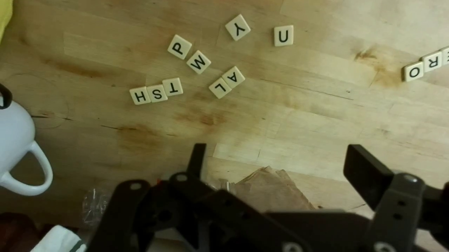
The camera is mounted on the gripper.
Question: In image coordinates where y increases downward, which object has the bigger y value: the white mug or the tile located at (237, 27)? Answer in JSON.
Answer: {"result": "the white mug"}

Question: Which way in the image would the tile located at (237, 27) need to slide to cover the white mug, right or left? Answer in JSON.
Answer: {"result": "left"}

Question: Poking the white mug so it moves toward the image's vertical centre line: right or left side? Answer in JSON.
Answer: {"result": "left"}

